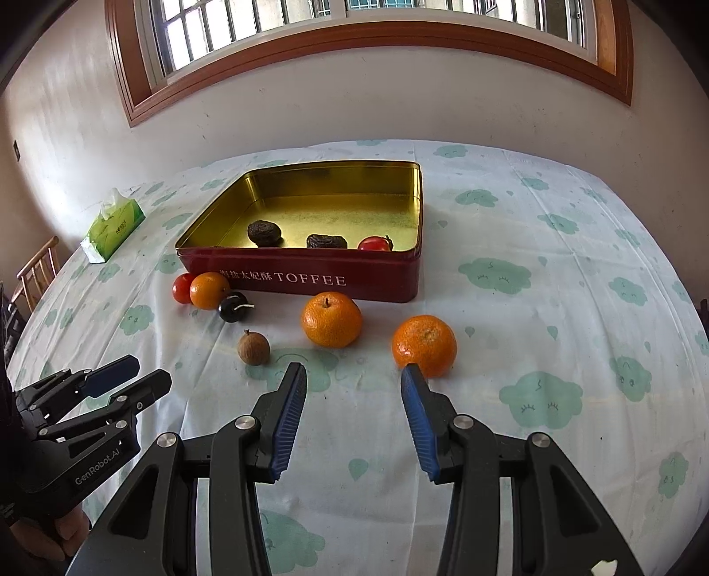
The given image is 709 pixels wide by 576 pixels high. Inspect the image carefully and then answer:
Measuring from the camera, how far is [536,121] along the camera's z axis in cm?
44.1

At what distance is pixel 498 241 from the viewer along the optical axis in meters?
0.257

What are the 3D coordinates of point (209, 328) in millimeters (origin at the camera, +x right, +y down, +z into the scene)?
(-130, 25, 220)

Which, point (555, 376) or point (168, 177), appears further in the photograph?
point (168, 177)

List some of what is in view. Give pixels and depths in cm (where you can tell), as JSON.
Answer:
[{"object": "orange", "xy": [424, 346], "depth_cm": 15.7}, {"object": "small tomato", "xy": [375, 244]}]

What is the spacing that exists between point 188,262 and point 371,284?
0.591 feet

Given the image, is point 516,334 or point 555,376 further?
point 516,334

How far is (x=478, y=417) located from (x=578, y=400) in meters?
0.086

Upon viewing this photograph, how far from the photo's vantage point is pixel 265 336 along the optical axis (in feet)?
0.685

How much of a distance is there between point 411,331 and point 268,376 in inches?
4.18

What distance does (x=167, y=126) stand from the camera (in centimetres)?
59.2

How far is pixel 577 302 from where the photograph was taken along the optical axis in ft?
0.639

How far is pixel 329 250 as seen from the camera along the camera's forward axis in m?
0.192

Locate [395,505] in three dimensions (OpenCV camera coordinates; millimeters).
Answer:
(24, 117, 122)

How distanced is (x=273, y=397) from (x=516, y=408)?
153mm

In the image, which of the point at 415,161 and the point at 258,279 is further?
the point at 415,161

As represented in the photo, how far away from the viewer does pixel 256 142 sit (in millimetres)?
634

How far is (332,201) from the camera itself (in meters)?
0.334
